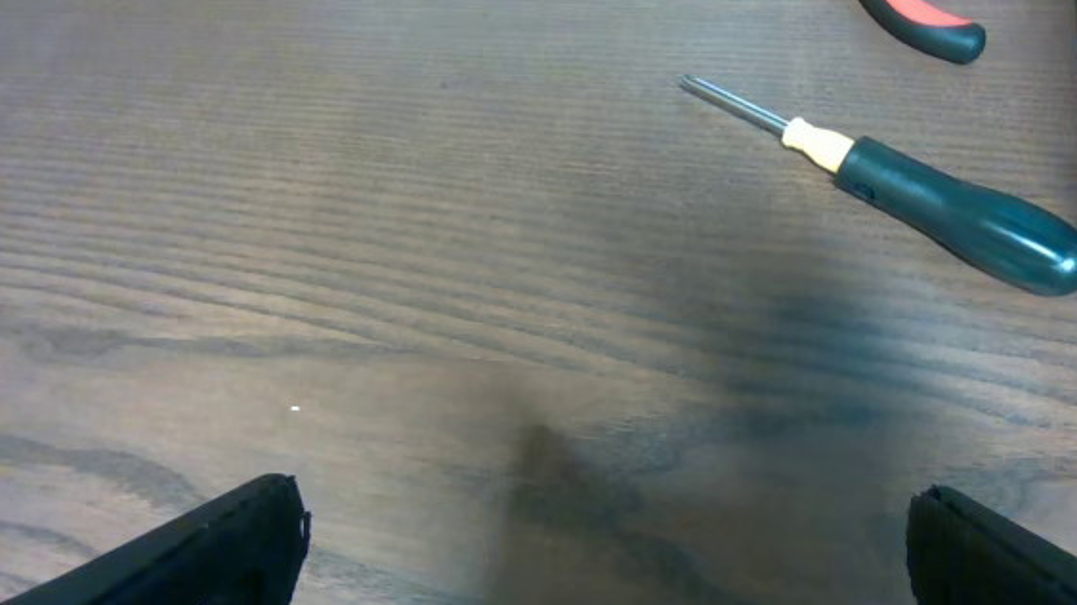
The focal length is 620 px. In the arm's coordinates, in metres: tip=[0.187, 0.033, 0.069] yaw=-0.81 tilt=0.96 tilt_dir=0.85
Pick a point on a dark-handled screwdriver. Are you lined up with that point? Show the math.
Dark-handled screwdriver: pixel (993, 228)
Spot straight below the gripper: (645, 567)
Error right in the picture ≈ 0.105 m
Error up in the picture ≈ 0.089 m
Picture right, in the arm's axes = (cos(yaw), sin(yaw)) = (cos(-0.81), sin(-0.81)) = (0.689, -0.724)
Picture up, in the arm's axes = (-sin(yaw), cos(yaw)) = (0.724, 0.689)
Move = error right · picture right + error up · picture up = 0.105 · (0.689, -0.724) + 0.089 · (0.724, 0.689) = (0.137, -0.015) m
New position = tip + move = (0.187, 0.033) + (0.137, -0.015) = (0.324, 0.018) m
Length of the move = √(0.137² + (-0.015)²) = 0.138 m
Lined up (within 0.02 m)? 0.138 ≥ 0.02, so no
